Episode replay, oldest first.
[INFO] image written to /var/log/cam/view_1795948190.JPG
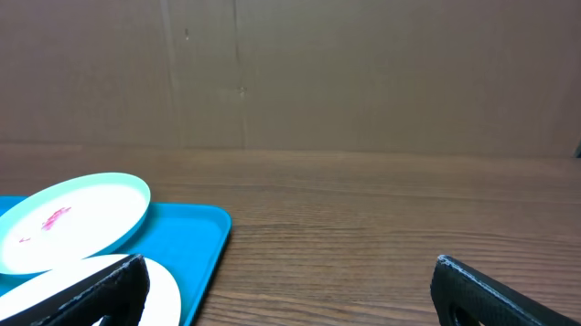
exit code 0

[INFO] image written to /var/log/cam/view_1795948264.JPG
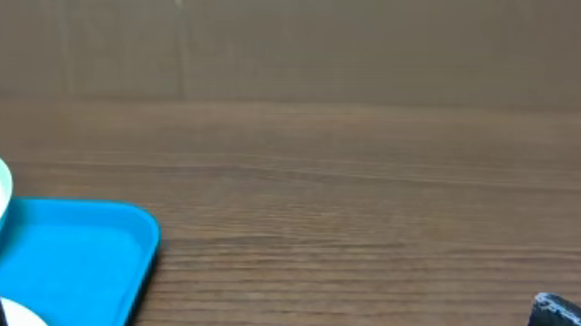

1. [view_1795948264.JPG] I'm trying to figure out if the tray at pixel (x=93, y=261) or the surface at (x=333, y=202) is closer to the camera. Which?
Closer: the tray at pixel (x=93, y=261)
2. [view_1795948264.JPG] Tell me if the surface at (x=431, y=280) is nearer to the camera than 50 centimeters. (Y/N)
Y
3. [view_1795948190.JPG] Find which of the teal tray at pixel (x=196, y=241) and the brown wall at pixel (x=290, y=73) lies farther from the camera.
The brown wall sits farther back.
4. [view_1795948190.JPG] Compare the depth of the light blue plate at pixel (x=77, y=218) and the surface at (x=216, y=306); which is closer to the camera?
That's the surface at (x=216, y=306).
